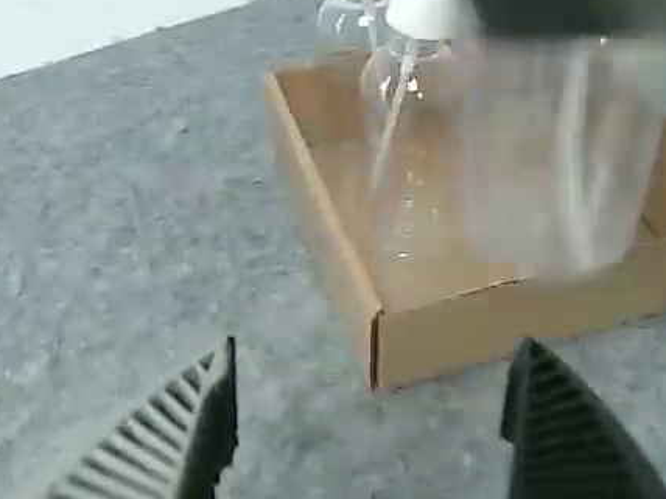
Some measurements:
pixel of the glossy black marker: Not in the image
